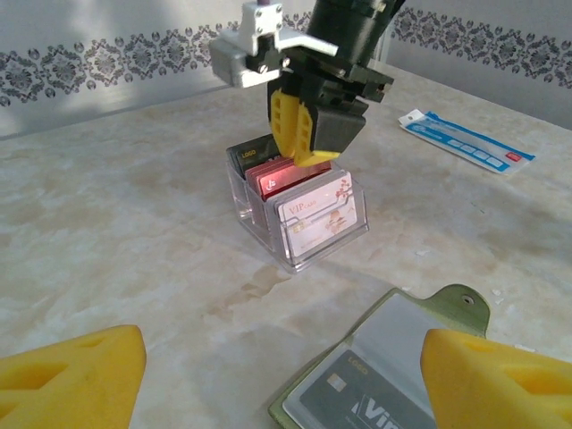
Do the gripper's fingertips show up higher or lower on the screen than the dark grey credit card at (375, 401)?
Higher
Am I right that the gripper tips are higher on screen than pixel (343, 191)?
No
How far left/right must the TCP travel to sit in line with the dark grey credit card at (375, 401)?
Right: 60 mm
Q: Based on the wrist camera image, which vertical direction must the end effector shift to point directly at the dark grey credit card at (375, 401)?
Down
